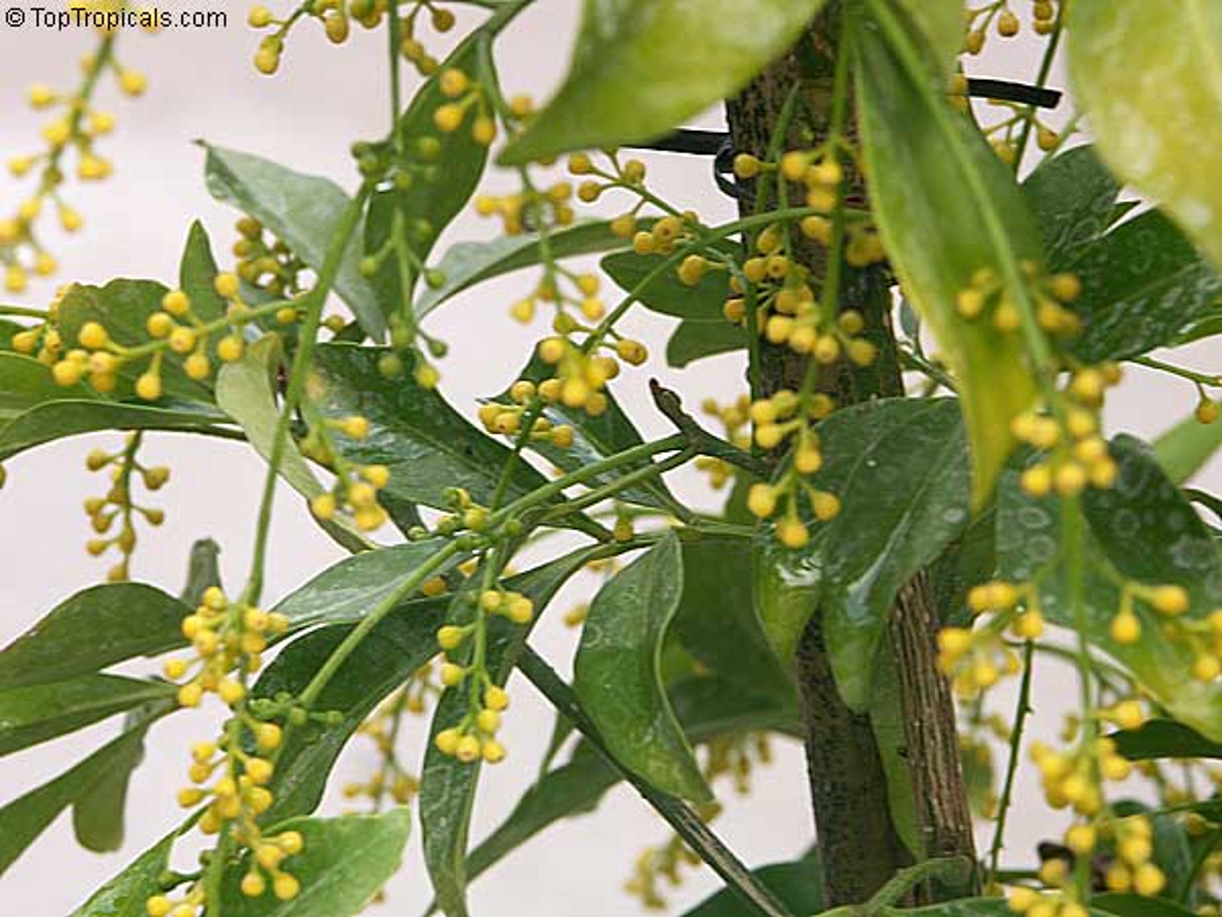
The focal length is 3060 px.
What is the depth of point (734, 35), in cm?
50.7
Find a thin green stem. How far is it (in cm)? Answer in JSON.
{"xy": [1011, 765], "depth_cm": 66.0}
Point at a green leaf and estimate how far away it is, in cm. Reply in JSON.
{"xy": [597, 777], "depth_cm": 86.3}
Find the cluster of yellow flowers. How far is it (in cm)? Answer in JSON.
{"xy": [161, 341], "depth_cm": 58.8}
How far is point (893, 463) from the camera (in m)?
0.594
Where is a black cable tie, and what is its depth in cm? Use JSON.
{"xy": [728, 149], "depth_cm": 67.7}
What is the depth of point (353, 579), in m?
0.664
